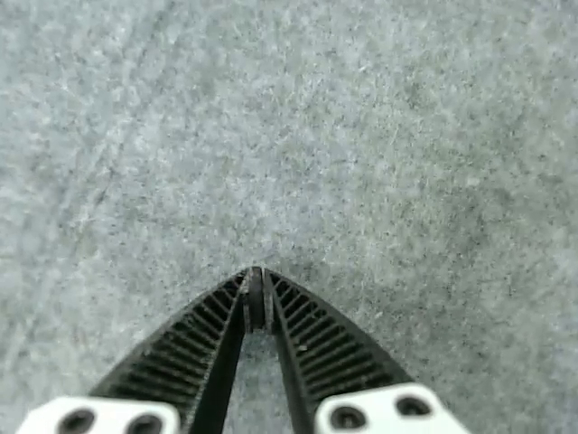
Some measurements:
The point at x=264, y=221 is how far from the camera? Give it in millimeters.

The depth is 154 millimeters.

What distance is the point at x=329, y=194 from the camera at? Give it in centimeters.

The depth is 15.5 centimeters.

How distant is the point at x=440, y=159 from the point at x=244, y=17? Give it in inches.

I get 3.6 inches.

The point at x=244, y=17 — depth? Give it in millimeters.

159 millimeters.

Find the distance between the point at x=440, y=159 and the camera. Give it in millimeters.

It's roughly 156 millimeters from the lens.

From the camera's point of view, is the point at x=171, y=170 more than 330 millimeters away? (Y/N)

N

